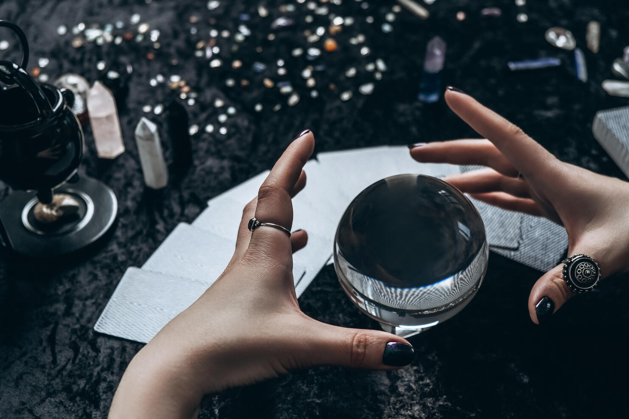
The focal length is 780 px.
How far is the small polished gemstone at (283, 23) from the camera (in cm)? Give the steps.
Endpoints: (270, 26), (293, 20)
True size ~ 2.1 cm
Size in pixels = sqrt((293 - 270)**2 + (26 - 20)**2) = 24 px
Depth = focal length * true size / size in pixels = 780 * 2.1 / 24 = 68.2 cm
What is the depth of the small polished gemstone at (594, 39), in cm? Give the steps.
Endpoints: (596, 21), (593, 53)
True size ~ 2.8 cm
Size in pixels = sqrt((596 - 593)**2 + (53 - 21)**2) = 32 px
Depth = focal length * true size / size in pixels = 780 * 2.8 / 32 = 68.2 cm
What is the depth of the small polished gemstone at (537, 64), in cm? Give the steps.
Endpoints: (508, 67), (560, 61)
True size ~ 4.4 cm
Size in pixels = sqrt((560 - 508)**2 + (67 - 61)**2) = 52 px
Depth = focal length * true size / size in pixels = 780 * 4.4 / 52 = 66.0 cm
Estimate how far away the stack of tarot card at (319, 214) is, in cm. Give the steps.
Endpoints: (96, 321), (566, 235)
True size ~ 32.3 cm
Size in pixels = sqrt((566 - 96)**2 + (321 - 235)**2) = 478 px
Depth = focal length * true size / size in pixels = 780 * 32.3 / 478 = 52.7 cm
